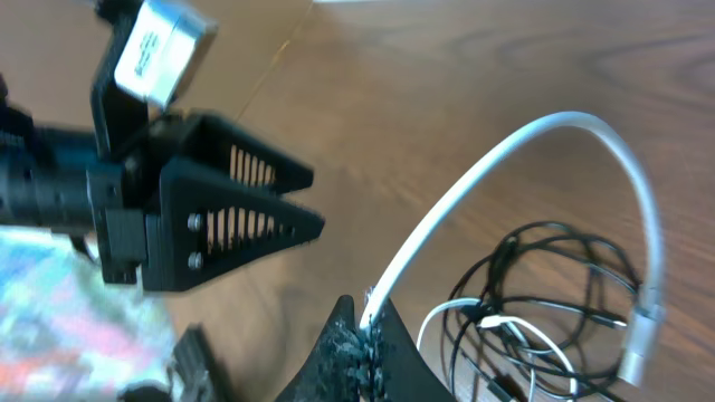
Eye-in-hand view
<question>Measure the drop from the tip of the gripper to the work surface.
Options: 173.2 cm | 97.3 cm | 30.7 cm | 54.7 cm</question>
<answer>30.7 cm</answer>
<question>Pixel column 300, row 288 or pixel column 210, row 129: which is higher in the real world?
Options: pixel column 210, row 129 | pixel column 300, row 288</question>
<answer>pixel column 210, row 129</answer>
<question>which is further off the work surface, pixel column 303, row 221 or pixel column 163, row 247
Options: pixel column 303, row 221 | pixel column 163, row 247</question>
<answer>pixel column 163, row 247</answer>
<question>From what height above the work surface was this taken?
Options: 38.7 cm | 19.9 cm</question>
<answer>38.7 cm</answer>
